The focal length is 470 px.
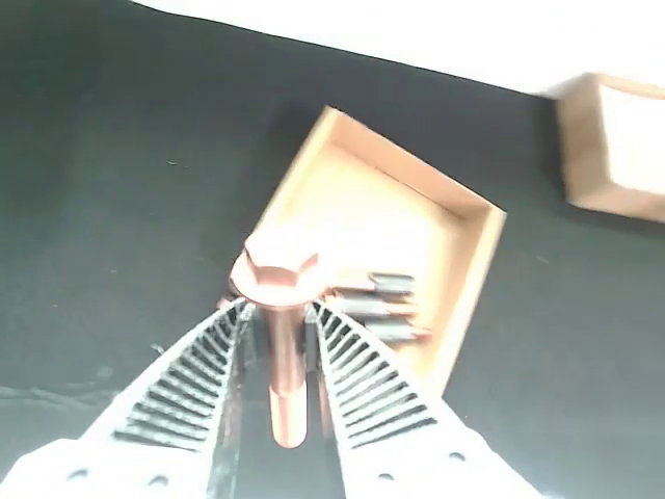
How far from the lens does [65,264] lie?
0.316 metres

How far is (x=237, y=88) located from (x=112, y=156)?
112mm

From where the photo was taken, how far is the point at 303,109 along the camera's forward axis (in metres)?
0.397

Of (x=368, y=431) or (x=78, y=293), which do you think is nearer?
(x=368, y=431)

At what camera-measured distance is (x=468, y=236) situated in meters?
0.388

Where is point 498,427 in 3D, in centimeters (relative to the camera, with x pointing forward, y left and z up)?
(35.9, -13.3, -14.0)

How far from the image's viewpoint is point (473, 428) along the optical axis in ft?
1.163

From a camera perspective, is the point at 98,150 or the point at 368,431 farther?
the point at 98,150

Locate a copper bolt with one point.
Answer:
(278, 386)

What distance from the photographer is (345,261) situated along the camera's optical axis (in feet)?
1.186

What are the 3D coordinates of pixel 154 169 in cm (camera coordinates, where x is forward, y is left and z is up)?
(34.9, 12.4, 5.4)

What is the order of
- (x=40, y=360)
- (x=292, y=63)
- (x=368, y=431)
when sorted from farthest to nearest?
(x=292, y=63) → (x=40, y=360) → (x=368, y=431)

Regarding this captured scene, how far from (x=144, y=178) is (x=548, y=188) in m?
0.350

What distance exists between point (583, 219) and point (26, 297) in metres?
0.454

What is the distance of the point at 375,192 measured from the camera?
384 millimetres

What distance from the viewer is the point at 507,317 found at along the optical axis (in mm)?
389

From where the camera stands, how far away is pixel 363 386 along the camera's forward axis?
96 mm

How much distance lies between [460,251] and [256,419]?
0.206 m
